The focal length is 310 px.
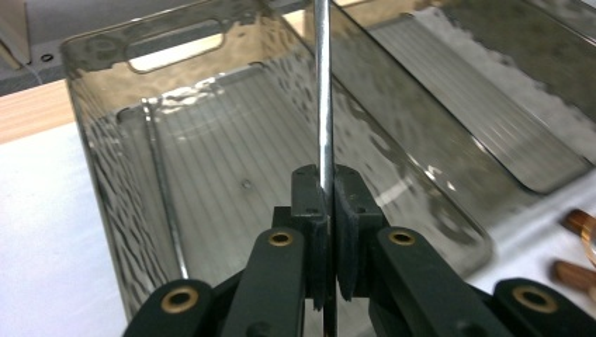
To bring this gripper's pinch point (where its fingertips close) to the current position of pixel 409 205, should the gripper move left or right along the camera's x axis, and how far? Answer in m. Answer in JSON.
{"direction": "right", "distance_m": 0.058}

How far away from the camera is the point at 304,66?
232 millimetres

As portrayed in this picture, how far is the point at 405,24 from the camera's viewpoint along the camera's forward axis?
0.36m

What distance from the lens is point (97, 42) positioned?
22.6 cm

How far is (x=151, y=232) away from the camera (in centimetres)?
21.2

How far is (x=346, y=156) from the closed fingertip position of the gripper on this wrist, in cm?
12.1

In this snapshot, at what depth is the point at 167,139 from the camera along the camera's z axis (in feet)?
0.86

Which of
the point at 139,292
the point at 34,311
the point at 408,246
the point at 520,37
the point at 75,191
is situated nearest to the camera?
the point at 408,246

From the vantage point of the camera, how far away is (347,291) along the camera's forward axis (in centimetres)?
8.2

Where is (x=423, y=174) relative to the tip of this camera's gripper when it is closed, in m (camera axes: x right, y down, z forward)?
(0.057, -0.004, 0.048)

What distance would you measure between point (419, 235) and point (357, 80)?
8.22 inches

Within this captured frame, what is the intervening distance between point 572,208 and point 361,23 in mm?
272

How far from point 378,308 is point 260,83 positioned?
0.854 ft

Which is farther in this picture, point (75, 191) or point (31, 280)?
point (75, 191)

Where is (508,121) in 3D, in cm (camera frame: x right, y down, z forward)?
(19.7, -4.4, 28.3)

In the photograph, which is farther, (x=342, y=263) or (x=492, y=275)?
(x=492, y=275)

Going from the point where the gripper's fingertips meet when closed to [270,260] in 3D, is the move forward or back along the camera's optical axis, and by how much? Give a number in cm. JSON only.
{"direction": "back", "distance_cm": 4.9}

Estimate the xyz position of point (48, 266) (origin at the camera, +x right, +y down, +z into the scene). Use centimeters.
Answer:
(-16.8, 6.6, 20.4)

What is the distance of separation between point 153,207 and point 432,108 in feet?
0.68

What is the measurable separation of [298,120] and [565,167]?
23.0cm

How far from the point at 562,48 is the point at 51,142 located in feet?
1.42

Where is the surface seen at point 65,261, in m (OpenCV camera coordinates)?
(-0.158, 0.063, 0.205)

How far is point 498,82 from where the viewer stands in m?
0.30

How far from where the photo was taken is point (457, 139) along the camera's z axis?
184 mm

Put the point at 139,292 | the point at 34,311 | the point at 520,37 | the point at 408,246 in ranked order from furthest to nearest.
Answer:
the point at 520,37
the point at 34,311
the point at 139,292
the point at 408,246

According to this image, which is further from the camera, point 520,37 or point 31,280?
point 520,37

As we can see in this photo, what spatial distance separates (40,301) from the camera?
0.628 ft
